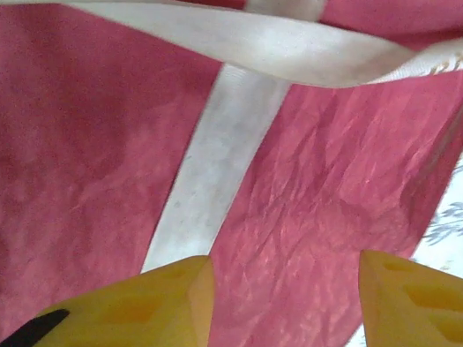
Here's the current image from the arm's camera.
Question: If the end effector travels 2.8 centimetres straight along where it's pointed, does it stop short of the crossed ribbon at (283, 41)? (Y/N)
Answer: Y

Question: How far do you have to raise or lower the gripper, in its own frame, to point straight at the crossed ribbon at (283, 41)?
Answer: up: 5.3 centimetres

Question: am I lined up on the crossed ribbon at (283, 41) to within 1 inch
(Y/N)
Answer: N

